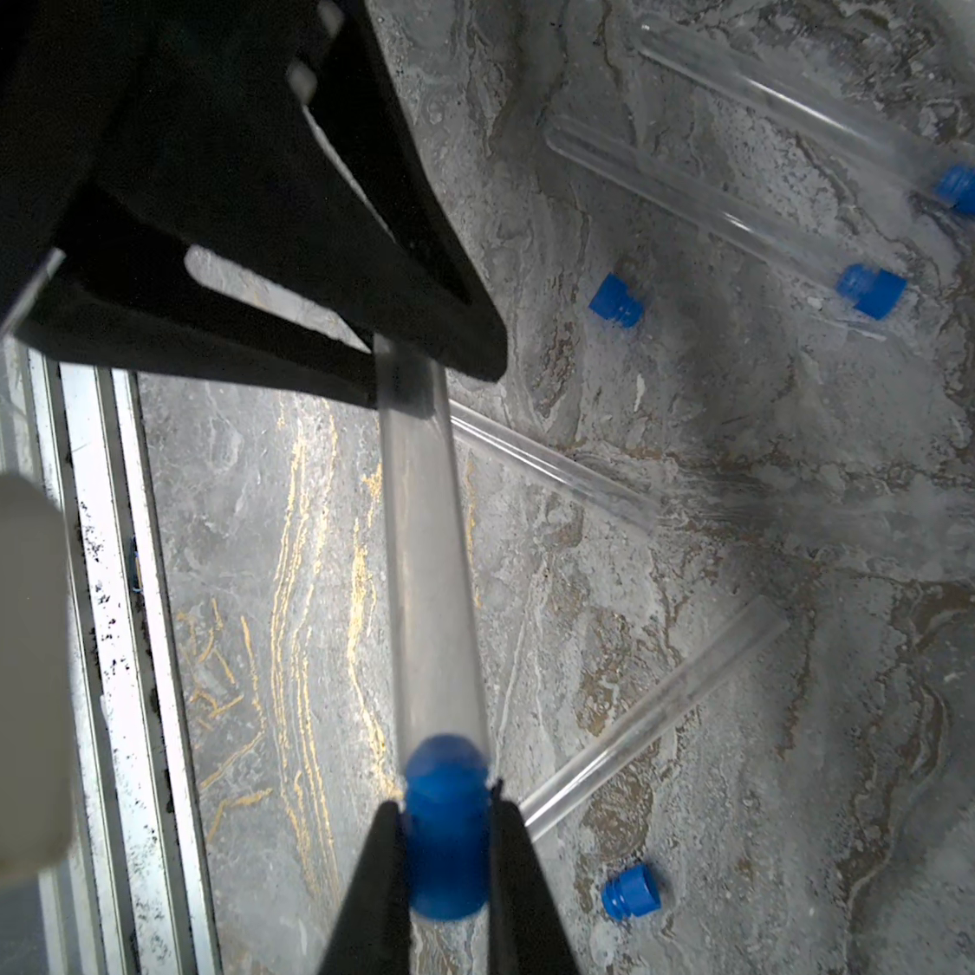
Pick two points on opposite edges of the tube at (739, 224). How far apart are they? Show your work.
Real size ≈ 16.2 cm
Edges: (547, 130), (896, 302)
Size in the image = √((896 − 547)² + (302 − 130)²) = 389 px
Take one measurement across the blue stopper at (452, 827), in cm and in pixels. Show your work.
Real size ≈ 1.3 cm
Edges: (404, 826), (488, 828)
Size in the image = √((488 − 404)² + (828 − 826)²) = 84 px
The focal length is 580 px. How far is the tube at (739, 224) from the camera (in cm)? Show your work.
Distance = focal length × real size ÷ size in the image = 580 × 16.2 ÷ 389 = 24.2 cm
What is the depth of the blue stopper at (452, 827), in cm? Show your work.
Distance = focal length × real size ÷ size in the image = 580 × 1.3 ÷ 84 = 9.0 cm
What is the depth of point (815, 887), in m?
0.229
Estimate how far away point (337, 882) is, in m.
0.261
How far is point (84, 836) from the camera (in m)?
0.279
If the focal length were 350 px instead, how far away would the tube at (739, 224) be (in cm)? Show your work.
Distance = focal length × real size ÷ size in the image = 350 × 16.2 ÷ 389 = 14.6 cm
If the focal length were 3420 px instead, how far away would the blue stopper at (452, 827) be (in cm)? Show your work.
Distance = focal length × real size ÷ size in the image = 3420 × 1.3 ÷ 84 = 52.9 cm
